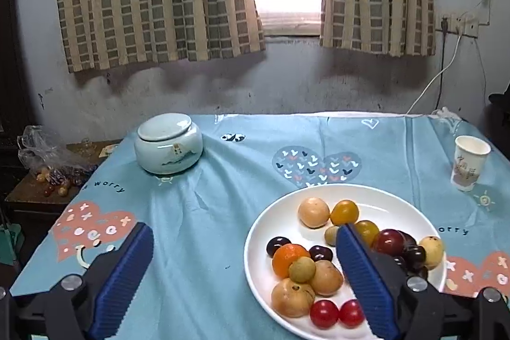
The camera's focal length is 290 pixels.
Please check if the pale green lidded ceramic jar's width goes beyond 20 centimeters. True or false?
false

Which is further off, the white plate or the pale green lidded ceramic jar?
The pale green lidded ceramic jar sits farther back.

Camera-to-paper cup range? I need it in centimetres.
Maybe 37.9 centimeters.

